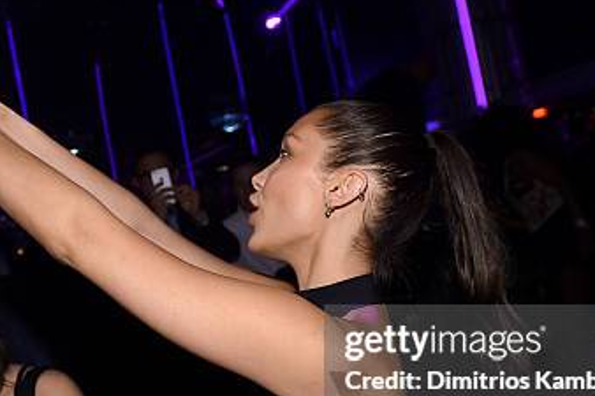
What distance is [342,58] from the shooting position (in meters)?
8.83

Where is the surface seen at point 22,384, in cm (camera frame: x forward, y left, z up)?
(181, 61, -41)

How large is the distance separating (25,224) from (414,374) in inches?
56.0

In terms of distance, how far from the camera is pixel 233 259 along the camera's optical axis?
151 inches

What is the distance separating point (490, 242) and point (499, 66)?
5092 mm

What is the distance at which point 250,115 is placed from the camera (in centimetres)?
803

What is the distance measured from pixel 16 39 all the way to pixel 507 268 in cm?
582

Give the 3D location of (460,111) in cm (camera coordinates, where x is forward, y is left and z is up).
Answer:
(699, -131, 69)

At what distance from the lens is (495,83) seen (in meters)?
6.78

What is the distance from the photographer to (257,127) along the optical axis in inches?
308

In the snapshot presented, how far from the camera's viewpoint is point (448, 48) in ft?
23.4

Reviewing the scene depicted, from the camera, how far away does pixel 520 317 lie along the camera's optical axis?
242 centimetres

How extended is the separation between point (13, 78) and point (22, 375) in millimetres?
5552

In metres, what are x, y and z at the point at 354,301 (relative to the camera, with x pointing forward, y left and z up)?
(1.41, -0.09, -0.17)

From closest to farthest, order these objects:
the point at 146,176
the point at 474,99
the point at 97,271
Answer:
the point at 97,271
the point at 146,176
the point at 474,99

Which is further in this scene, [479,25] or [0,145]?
[479,25]

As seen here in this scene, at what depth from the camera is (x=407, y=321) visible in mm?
2242

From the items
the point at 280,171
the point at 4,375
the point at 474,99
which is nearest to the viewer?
the point at 280,171

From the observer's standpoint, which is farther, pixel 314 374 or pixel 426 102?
pixel 426 102

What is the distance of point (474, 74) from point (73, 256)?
6101mm

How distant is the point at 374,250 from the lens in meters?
1.51

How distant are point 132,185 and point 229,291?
3472 millimetres
